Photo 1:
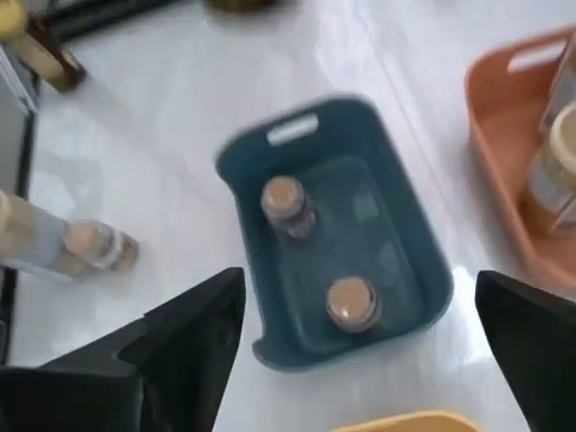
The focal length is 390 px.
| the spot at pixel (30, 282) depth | 453 millimeters. |
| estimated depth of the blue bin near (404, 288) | 325 millimeters. |
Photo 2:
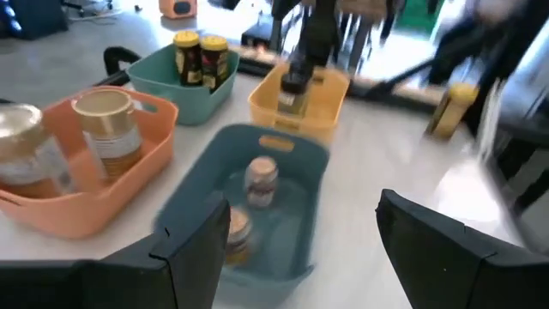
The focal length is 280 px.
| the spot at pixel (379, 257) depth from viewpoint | 328 millimeters. |
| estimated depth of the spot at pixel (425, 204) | 408 millimeters. |
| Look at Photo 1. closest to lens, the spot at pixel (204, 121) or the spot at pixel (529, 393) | The spot at pixel (529, 393). |
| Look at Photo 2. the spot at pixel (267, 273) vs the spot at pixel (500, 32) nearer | The spot at pixel (267, 273). |
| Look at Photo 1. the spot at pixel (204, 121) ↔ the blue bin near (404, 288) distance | 305 millimeters. |
